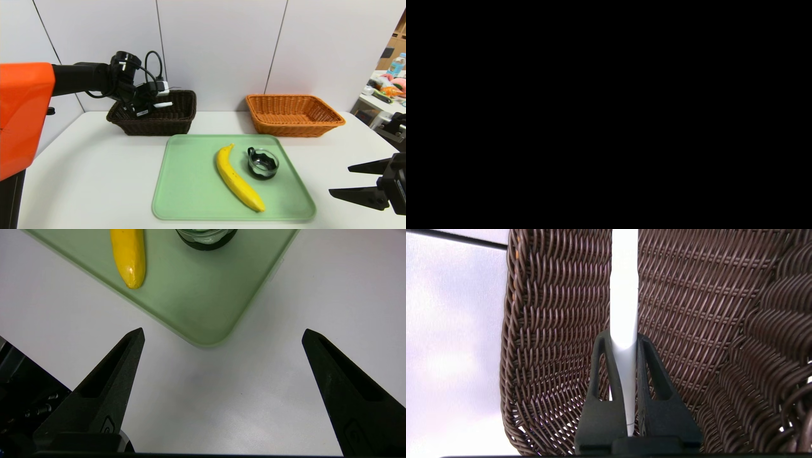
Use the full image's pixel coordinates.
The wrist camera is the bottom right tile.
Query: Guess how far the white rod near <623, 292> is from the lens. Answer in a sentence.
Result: The camera is separated from the white rod near <623, 292> by 149 millimetres.
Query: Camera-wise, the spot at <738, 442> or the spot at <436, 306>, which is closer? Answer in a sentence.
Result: For the spot at <738, 442> versus the spot at <436, 306>, closer to the camera is the spot at <738, 442>.
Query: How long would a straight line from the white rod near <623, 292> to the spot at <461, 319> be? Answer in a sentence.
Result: A straight line from the white rod near <623, 292> to the spot at <461, 319> would be 125 millimetres long.
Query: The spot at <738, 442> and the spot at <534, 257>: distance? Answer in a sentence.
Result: Measured point to point, the spot at <738, 442> and the spot at <534, 257> are 174 millimetres apart.
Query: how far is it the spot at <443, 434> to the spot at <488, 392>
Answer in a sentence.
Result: distance from the spot at <443, 434> to the spot at <488, 392> is roughly 52 millimetres
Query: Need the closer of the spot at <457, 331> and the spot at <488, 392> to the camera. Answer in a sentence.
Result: The nearer to the camera, of the spot at <457, 331> and the spot at <488, 392>, is the spot at <457, 331>.
